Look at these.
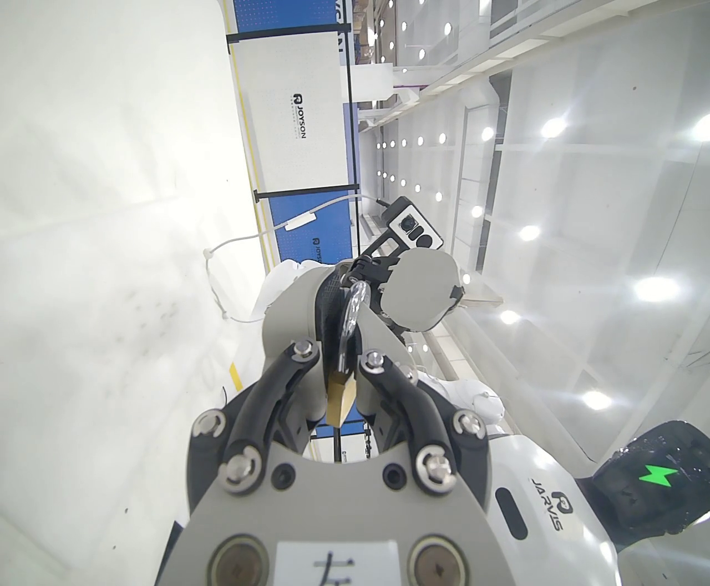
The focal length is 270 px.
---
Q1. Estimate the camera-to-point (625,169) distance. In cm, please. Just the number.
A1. 475.8

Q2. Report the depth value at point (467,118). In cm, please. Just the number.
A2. 822.9

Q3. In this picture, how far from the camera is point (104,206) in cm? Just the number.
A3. 20.3

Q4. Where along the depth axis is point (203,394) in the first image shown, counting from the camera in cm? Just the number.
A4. 35.3

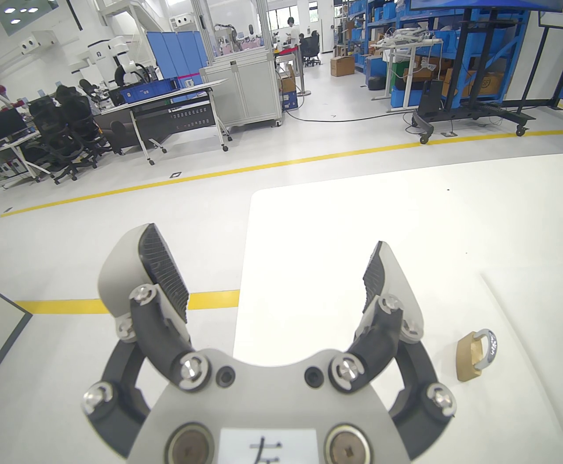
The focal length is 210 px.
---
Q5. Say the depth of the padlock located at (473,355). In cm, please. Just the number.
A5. 20.0

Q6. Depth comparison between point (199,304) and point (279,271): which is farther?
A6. point (199,304)

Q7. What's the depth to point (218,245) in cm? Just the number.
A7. 143.8

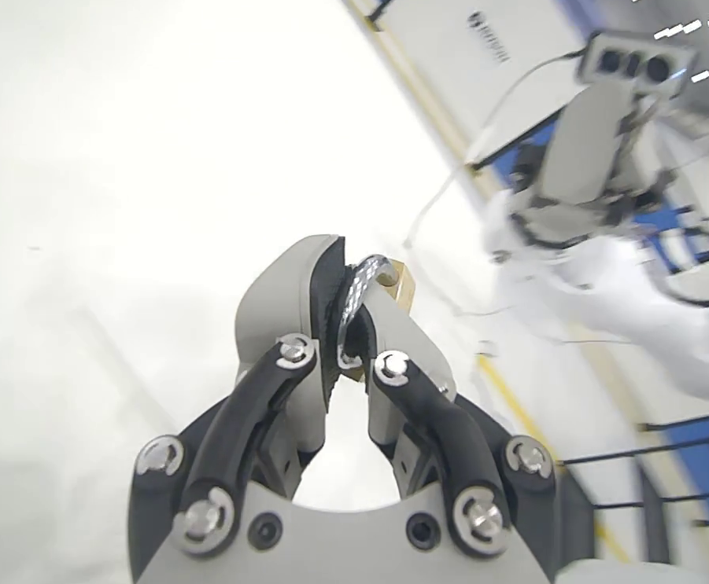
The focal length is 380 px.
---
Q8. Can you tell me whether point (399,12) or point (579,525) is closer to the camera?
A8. point (579,525)

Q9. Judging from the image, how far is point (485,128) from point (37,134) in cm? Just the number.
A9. 309.5

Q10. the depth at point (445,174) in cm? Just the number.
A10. 68.3

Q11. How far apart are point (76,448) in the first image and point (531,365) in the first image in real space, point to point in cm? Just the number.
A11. 967.9

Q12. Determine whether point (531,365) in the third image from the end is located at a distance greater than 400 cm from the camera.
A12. Yes.

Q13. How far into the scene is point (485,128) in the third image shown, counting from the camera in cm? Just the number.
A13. 281.0

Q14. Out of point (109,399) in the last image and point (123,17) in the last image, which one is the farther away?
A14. point (123,17) in the last image

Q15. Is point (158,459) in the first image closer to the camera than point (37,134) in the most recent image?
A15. No.

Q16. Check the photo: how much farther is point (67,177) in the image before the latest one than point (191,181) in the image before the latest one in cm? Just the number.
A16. 85.6

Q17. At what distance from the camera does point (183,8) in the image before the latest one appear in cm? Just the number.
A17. 527.2

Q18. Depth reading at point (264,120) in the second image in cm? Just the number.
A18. 314.6

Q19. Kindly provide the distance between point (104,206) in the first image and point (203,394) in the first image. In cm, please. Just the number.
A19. 25.7

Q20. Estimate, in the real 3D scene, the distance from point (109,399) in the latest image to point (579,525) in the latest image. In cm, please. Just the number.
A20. 233.0

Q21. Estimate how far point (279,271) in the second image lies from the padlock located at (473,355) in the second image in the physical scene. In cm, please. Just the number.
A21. 25.2

